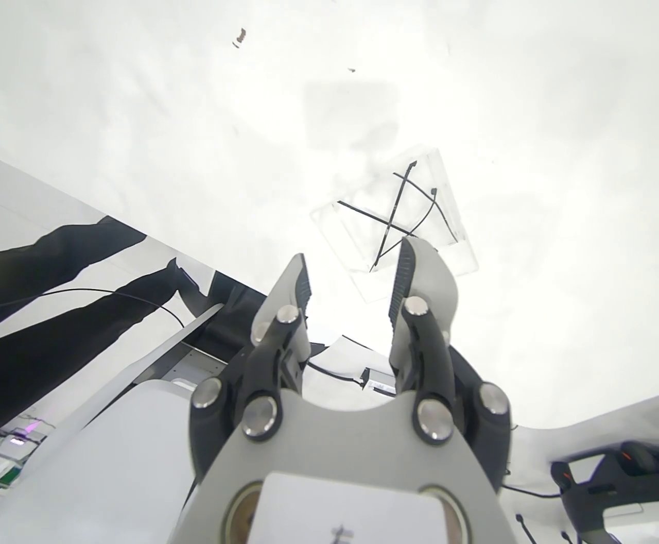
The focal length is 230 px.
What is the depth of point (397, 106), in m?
0.157
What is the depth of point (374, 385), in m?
1.341
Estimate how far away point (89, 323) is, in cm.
65.6
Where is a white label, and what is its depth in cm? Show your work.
Location: (298, 509)
Endpoints: (257, 508), (443, 508)
Size in the image = 443 - 257 = 186 px
Actual size ≈ 3.5 cm
Distance = focal length * actual size / size in the image = 230 * 3.5 / 186 = 4.3 cm
